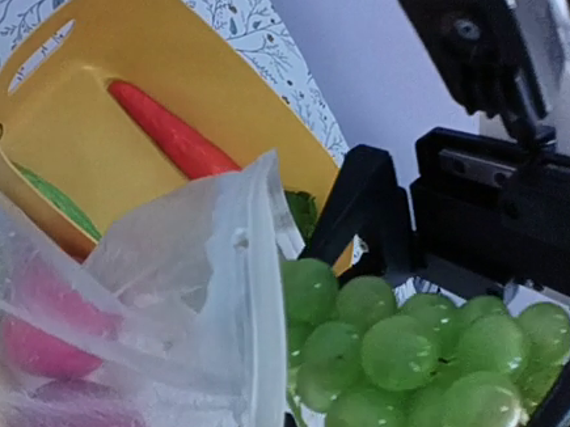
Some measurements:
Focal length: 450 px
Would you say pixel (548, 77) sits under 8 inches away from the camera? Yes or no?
Yes
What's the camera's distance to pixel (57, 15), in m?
0.241 metres
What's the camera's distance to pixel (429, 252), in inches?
7.5 inches
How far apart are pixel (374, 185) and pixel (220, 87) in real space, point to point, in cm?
25.3 centimetres
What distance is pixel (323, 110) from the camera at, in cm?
67.2 centimetres
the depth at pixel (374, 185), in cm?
17.1 centimetres
